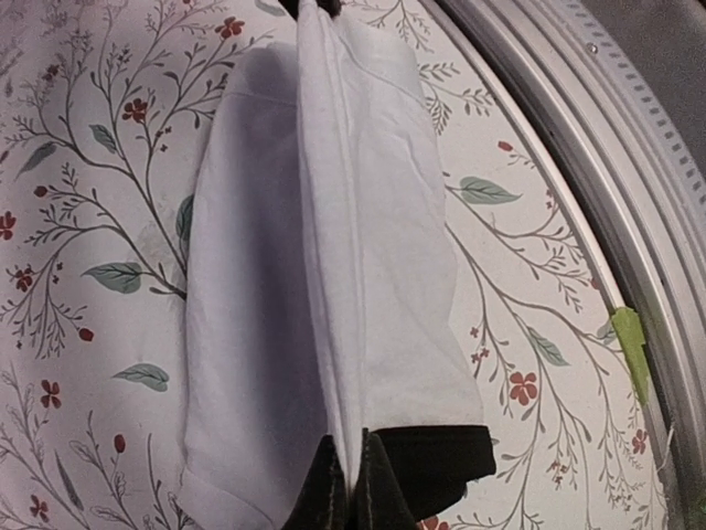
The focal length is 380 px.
From where the camera is, is pixel (185, 368) the more distant one compared to pixel (490, 54)?
Answer: no
Can you tell how far pixel (523, 475) is from the camera? No need to be exact.
Answer: 6 inches
What's the distance from my viewpoint to pixel (257, 228)? No need to be exact.
Answer: 6 inches
Estimate the camera's range to pixel (574, 232). No need to be exact.
Answer: 8 inches
